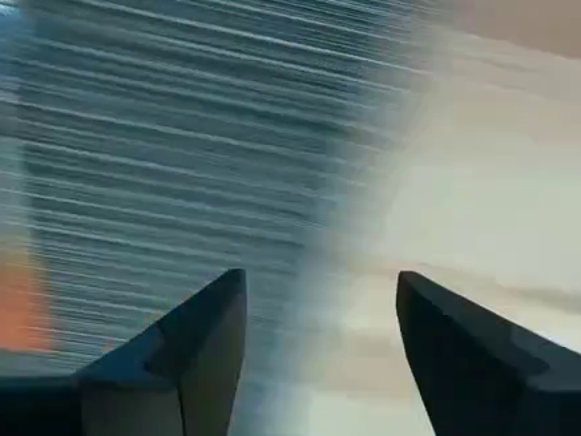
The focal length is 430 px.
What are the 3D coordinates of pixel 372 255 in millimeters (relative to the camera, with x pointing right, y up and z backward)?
(36, -17, -190)

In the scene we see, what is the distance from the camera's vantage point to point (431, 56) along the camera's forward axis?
0.147 m

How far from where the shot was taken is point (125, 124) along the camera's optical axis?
14.8 cm

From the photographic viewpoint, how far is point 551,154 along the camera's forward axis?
172 mm

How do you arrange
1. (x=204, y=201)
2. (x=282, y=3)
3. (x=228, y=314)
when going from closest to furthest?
(x=228, y=314), (x=282, y=3), (x=204, y=201)

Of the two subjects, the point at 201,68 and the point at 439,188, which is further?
the point at 439,188

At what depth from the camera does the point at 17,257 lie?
17.1 cm

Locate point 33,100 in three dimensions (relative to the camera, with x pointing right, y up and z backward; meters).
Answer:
(-0.086, 0.039, -0.140)

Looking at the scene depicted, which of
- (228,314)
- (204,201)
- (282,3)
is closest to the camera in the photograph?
(228,314)

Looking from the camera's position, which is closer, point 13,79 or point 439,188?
point 13,79

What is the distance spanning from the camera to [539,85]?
0.513ft

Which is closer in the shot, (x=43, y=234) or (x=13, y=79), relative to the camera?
(x=13, y=79)

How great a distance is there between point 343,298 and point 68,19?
154 millimetres

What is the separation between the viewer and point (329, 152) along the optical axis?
0.162 metres

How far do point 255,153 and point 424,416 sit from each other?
0.198m

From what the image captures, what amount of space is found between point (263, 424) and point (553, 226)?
0.184 m

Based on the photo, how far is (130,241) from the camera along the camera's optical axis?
17.3 centimetres

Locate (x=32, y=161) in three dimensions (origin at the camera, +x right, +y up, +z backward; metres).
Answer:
(-0.093, 0.020, -0.151)

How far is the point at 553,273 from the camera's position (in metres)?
0.206

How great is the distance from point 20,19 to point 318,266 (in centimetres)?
14.0

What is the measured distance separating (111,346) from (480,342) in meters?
0.182

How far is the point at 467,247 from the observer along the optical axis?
7.59 inches

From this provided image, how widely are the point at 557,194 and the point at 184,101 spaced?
157 millimetres
